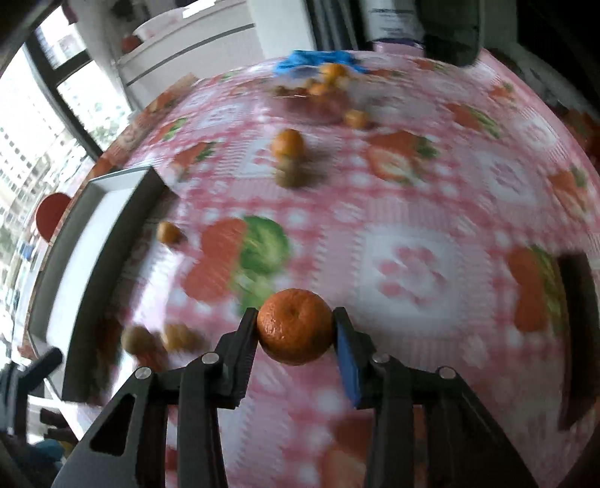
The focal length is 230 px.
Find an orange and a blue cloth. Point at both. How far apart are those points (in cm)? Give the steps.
Orange: at (294, 324), depth: about 9.7 cm
Blue cloth: at (299, 58), depth: about 30.7 cm
Offset in the image plane: about 39.3 cm
Depth offset = 30.7 - 9.7 = 21.0 cm
Total distance = sqrt(offset in the image plane^2 + depth offset^2) = sqrt(39.3^2 + 21.0^2) = 44.6 cm
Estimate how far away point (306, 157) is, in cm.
19.8
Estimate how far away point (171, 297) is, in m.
0.164
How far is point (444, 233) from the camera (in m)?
0.134
